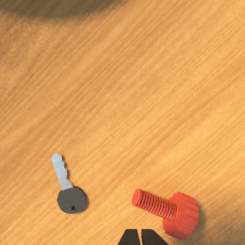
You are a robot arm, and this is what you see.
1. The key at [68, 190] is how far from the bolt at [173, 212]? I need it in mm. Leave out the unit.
72
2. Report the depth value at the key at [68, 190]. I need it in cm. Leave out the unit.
16.3
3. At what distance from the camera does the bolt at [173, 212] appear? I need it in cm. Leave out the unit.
15.7
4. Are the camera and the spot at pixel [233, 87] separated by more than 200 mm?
No
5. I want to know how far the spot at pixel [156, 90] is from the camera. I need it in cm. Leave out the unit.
15.5
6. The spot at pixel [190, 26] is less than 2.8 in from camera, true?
No
